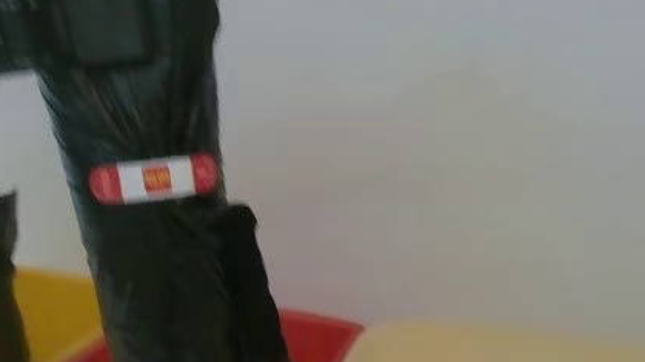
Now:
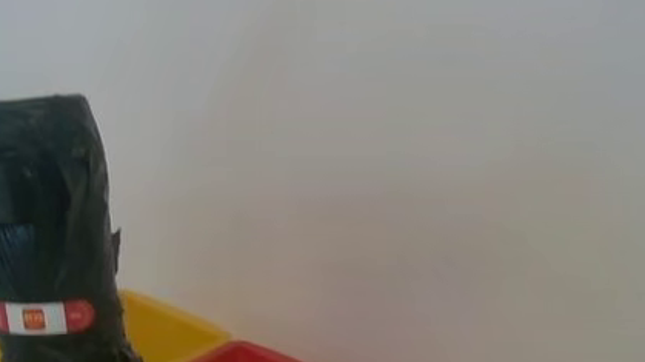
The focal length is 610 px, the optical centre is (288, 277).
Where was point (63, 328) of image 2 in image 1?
[191, 188]
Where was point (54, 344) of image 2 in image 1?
[181, 208]
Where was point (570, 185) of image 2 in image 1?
[487, 94]
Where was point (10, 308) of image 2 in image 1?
[123, 170]
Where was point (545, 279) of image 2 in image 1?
[469, 185]
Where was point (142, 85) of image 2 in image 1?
out of view
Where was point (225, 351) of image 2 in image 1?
hidden
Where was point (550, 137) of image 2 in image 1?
[466, 51]
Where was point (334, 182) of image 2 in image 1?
[248, 118]
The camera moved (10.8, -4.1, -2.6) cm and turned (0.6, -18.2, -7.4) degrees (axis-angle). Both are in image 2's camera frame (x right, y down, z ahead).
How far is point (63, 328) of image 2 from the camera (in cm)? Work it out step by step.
Same point in image 1: (191, 188)
Lens distortion: small
With the camera's turn undone = (191, 188) rotated by (-0.6, 18.2, 7.4) degrees = (398, 195)
Shift in x = 398 - 63 = 335 px
Pixels from centre = 398 - 288 = 110 px
Depth = (focal length * move right - pixels from centre * move ahead) / shift = (610 * 10.8 - 110 * (-2.6)) / 335 = (6588 - (-286)) / 335 = 6874 / 335 = 20.5 cm
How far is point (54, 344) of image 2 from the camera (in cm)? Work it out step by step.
Same point in image 1: (181, 208)
Lens distortion: small
With the camera's turn undone = (181, 208) rotated by (-0.6, 18.2, 7.4) degrees = (385, 214)
Shift in x = 385 - 54 = 331 px
Pixels from centre = 385 - 288 = 97 px
Depth = (focal length * move right - pixels from centre * move ahead) / shift = (610 * 10.8 - 97 * (-2.6)) / 331 = (6588 - (-252.2)) / 331 = 6840.2 / 331 = 20.7 cm
